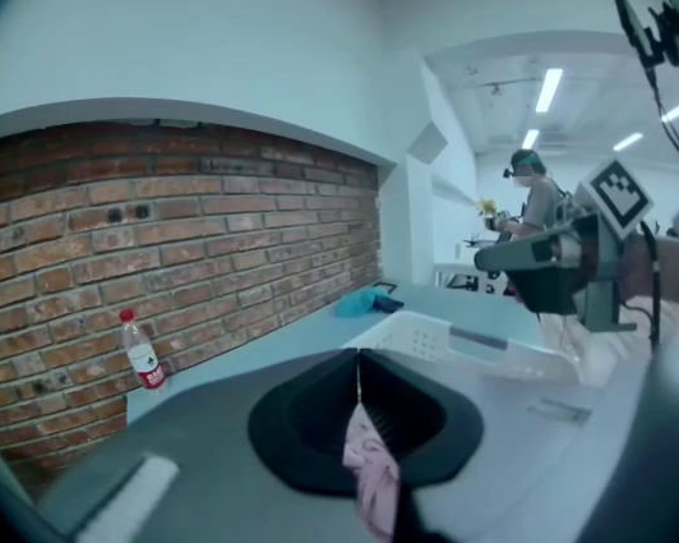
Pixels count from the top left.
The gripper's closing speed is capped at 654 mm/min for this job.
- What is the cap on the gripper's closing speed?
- 654 mm/min
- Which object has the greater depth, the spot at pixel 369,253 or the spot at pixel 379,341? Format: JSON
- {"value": "spot at pixel 369,253"}
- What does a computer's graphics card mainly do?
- Renders images for the display
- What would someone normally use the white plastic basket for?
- Holding or carrying things, such as laundry
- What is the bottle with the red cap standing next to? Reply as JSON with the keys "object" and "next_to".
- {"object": "bottle with the red cap", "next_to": "brick wall"}
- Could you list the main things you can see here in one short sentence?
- I can see a brick wall, a red-capped bottle, a white basket, a pink cloth in a dark gripper, a blue cloth, a person, yellow flowers and ceiling lights.
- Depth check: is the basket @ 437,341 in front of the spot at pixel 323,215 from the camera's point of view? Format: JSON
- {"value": true}
